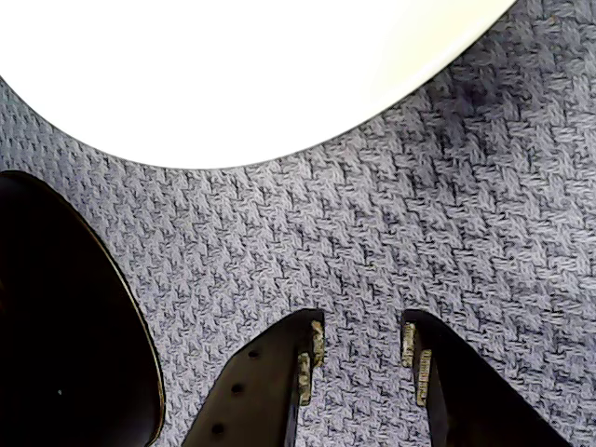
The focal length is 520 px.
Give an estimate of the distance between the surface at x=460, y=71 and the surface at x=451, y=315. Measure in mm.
62

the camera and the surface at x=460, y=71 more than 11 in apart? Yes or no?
No.

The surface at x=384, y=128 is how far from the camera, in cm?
12.2

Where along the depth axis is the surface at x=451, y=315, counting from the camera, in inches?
5.1

